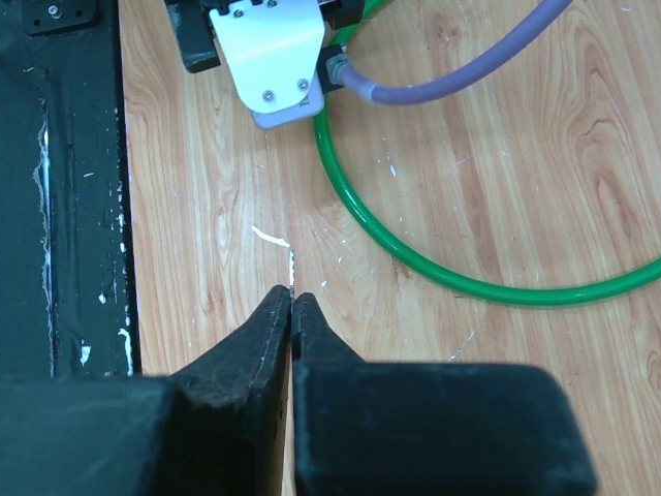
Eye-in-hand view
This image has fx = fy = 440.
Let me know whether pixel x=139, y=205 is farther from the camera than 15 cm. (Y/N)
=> Y
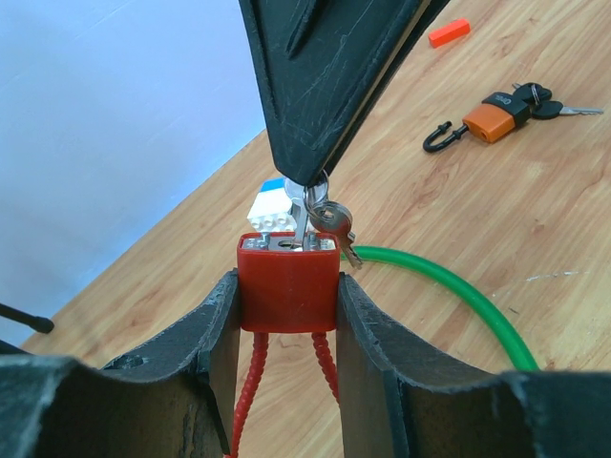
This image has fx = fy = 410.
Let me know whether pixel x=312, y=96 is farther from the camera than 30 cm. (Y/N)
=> N
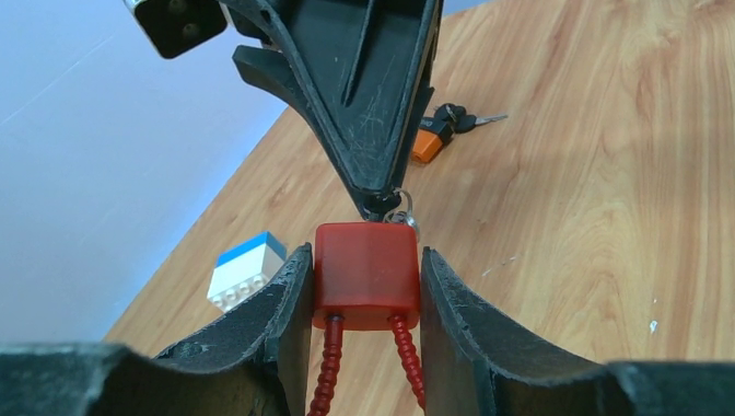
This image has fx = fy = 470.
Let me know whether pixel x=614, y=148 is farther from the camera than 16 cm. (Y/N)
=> Y
